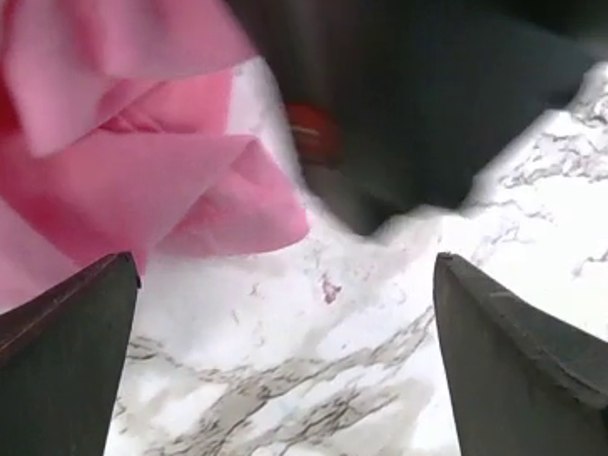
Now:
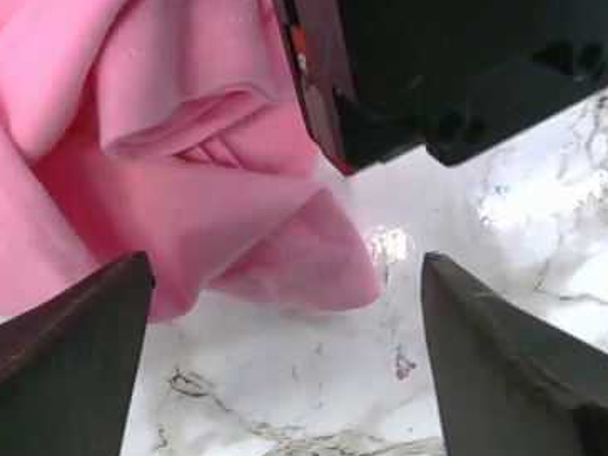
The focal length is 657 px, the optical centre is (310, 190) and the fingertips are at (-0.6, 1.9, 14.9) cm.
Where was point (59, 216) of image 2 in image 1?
[8, 209]
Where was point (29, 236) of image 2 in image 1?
out of view
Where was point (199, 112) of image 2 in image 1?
[116, 84]
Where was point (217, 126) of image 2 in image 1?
[135, 94]
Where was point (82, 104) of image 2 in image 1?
out of view
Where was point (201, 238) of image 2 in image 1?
[142, 206]
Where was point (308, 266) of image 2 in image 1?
[242, 214]
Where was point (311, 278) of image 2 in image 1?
[246, 225]
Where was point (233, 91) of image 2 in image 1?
[144, 63]
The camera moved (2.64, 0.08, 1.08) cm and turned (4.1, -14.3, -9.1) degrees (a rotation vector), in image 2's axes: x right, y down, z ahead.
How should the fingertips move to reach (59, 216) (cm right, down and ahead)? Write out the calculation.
In image 1: (8, 209)
Lens distortion: small
Corrected for the turn = (8, 209) rotated by (-4.1, 14.3, 9.1) degrees = (186, 221)
Shift in x = 186 - 59 = 127 px
Pixels from centre = 186 - 310 = -124 px
Depth = (focal length × move right - pixels from centre × move ahead) / shift = (657 × 2.64 - (-124) × 1.08) / 127 = (1734.48 - (-133.92)) / 127 = 1868.4 / 127 = 14.7 cm
Right of the camera = (x - centre x) × depth / focal length = (59 - 310) × 14.7 / 657 = -5.6 cm
Down from the camera = (y - centre y) × depth / focal length = (216 - 190) × 14.7 / 657 = 0.6 cm
From the fingertips = (right, down, depth) - fingertips = (-5.6, 0.6, 14.7) - (-0.6, 1.9, 14.9) = (-5.0, -1.3, -0.2) cm
If I closed now, would that point be between the fingertips? maybe
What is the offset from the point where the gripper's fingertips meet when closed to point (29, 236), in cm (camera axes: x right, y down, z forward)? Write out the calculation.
In image 1: out of view, so can't triangulate
Estimated depth ≈ 14.5 cm
Right of the camera = (x - centre x) × depth / focal length = (29 - 310) × 14.5 / 657 = -6.2 cm
Down from the camera = (y - centre y) × depth / focal length = (236 - 190) × 14.5 / 657 = 1.0 cm
From the fingertips = (right, down, depth) - fingertips = (-6.2, 1.0, 14.5) - (-0.6, 1.9, 14.9) = (-5.6, -0.9, -0.4) cm
If I closed now, would that point be between the fingertips? no
